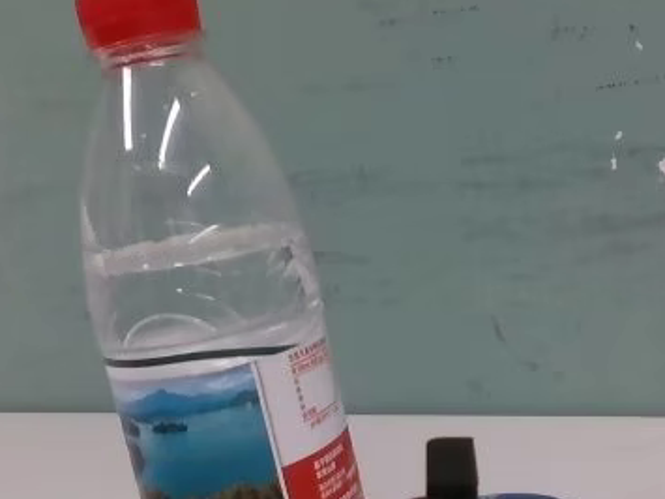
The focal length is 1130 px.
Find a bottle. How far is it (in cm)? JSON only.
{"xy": [199, 261], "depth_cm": 29.4}
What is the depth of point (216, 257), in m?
0.30
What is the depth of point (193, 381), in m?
0.29
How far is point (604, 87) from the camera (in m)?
0.54
